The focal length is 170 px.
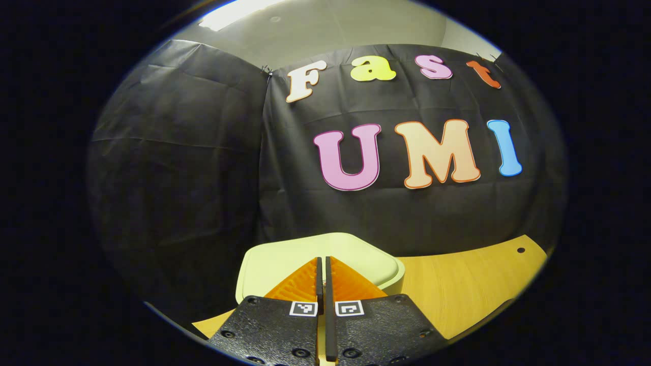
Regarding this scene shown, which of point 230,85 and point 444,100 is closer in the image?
point 444,100

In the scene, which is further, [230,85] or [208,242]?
[230,85]

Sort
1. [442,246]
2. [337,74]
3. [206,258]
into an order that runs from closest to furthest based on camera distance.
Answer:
[206,258] < [442,246] < [337,74]

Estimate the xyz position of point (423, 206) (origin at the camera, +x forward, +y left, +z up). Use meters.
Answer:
(0.543, -0.384, -0.098)

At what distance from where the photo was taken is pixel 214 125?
51.1 cm

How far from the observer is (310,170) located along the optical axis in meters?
0.730

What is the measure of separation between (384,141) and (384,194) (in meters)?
0.241

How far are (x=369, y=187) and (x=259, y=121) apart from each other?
0.706 m

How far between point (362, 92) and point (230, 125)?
632 mm

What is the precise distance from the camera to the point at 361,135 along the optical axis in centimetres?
62.0

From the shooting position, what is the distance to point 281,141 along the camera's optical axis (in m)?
0.797

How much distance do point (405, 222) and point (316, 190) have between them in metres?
0.419

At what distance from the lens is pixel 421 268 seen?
1.381ft

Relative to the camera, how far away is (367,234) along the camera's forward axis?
646 millimetres

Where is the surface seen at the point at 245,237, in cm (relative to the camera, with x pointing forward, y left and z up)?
(66.1, 38.1, -28.3)

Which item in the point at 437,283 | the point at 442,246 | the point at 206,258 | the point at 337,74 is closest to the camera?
the point at 437,283

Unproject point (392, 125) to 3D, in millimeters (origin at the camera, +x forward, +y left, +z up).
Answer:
(570, -270, 270)

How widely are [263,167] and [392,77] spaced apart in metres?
0.846

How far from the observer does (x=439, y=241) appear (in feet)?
1.688

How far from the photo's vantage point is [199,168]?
0.463m

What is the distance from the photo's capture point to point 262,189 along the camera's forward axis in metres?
0.806

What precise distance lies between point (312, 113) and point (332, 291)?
0.794 meters

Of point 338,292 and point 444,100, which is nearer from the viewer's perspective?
point 338,292
